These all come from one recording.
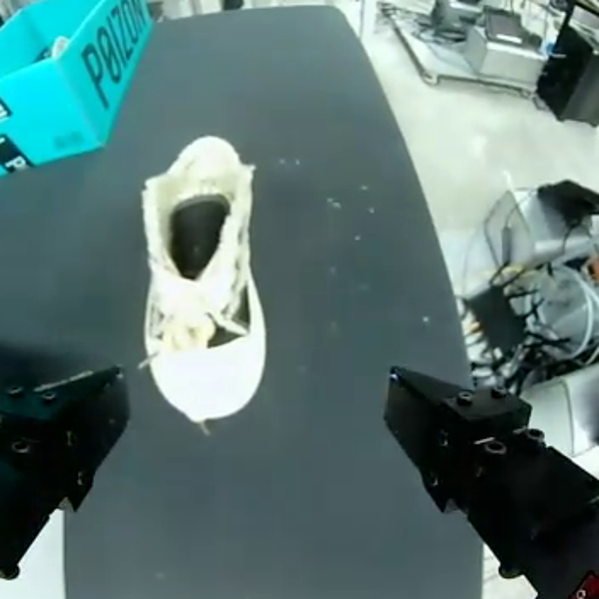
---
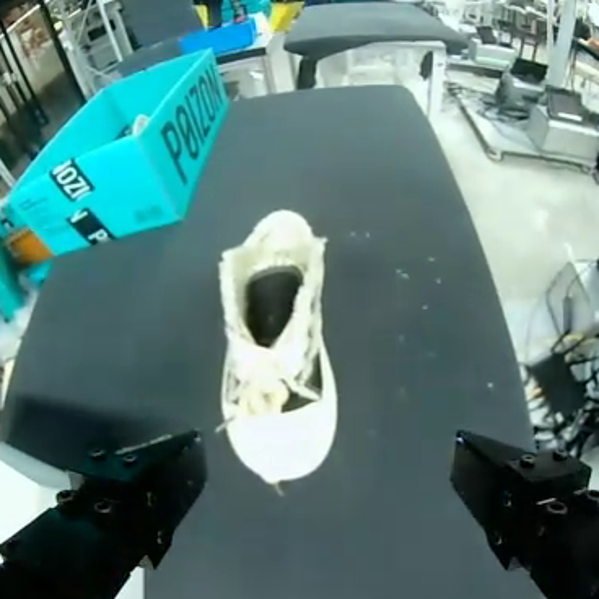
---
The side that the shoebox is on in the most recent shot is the left.
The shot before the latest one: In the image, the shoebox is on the left.
